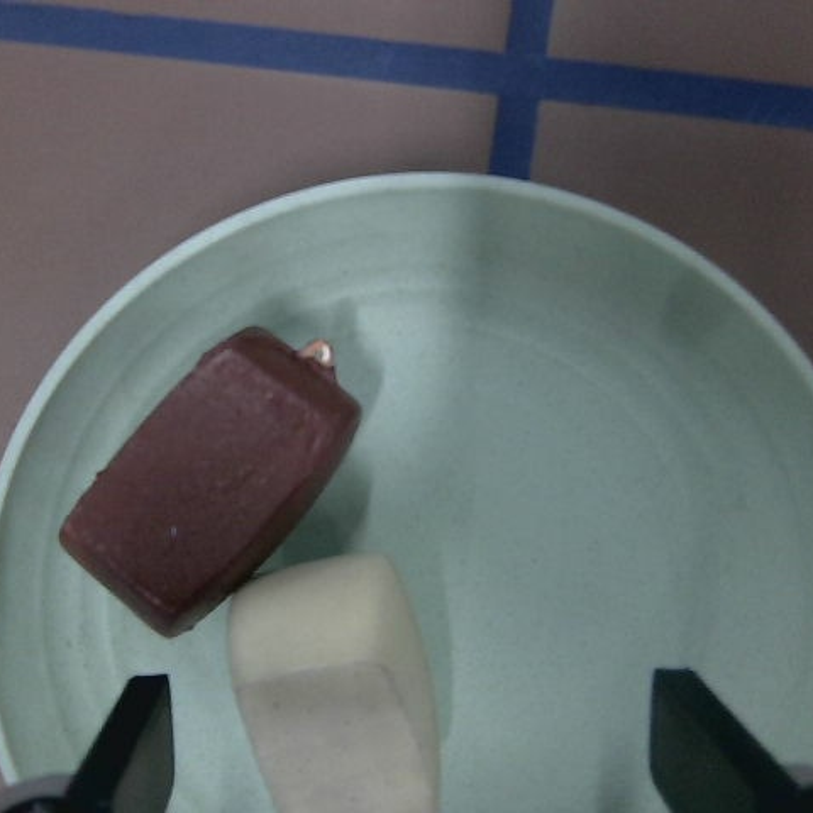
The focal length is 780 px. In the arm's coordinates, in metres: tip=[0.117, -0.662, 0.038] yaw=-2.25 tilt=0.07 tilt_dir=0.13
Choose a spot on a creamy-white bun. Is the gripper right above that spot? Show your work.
Creamy-white bun: at (332, 676)
Going straight down, the gripper lands at: (405, 690)
Offset right in the image ≈ -0.014 m
Offset up in the image ≈ 0.009 m
Image right, in the arm's axes = (cos(yaw), sin(yaw)) = (cos(-2.25), sin(-2.25)) = (-0.628, -0.778)
Image up, in the arm's axes = (-sin(yaw), cos(yaw)) = (0.778, -0.628)
Move = offset right × image right + offset up × image up = -0.014 × (-0.628, -0.778) + 0.009 × (0.778, -0.628) = (0.016, 0.005) m
Goal = tip + move = (0.117, -0.662) + (0.016, 0.005) = (0.133, -0.657) m
Length of the move = √(0.016² + 0.005²) = 0.017 m
Lined up (within 0.02 m)? 0.017 < 0.02, so yes
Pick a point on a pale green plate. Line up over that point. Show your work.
Pale green plate: at (593, 388)
Going straight down, the gripper lands at: (405, 690)
Offset right in the image ≈ 0.045 m
Offset up in the image ≈ 0.061 m
Image right, in the arm's axes = (cos(yaw), sin(yaw)) = (cos(-2.25), sin(-2.25)) = (-0.628, -0.778)
Image up, in the arm's axes = (-sin(yaw), cos(yaw)) = (0.778, -0.628)
Move = offset right × image right + offset up × image up = 0.045 × (-0.628, -0.778) + 0.061 × (0.778, -0.628) = (0.019, -0.073) m
Goal = tip + move = (0.117, -0.662) + (0.019, -0.073) = (0.136, -0.735) m
Length of the move = √(0.019² + (-0.073)²) = 0.075 m
Already lined up (within 0.02 m)? 0.075 ≥ 0.02, so no
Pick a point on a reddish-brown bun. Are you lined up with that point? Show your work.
Reddish-brown bun: at (214, 483)
Going straight down, the gripper lands at: (405, 690)
Offset right in the image ≈ -0.037 m
Offset up in the image ≈ 0.044 m
Image right, in the arm's axes = (cos(yaw), sin(yaw)) = (cos(-2.25), sin(-2.25)) = (-0.628, -0.778)
Image up, in the arm's axes = (-sin(yaw), cos(yaw)) = (0.778, -0.628)
Move = offset right × image right + offset up × image up = -0.037 × (-0.628, -0.778) + 0.044 × (0.778, -0.628) = (0.057, 0.001) m
Goal = tip + move = (0.117, -0.662) + (0.057, 0.001) = (0.174, -0.661) m
Length of the move = √(0.057² + 0.001²) = 0.057 m
Lined up (within 0.02 m)? 0.057 ≥ 0.02, so no
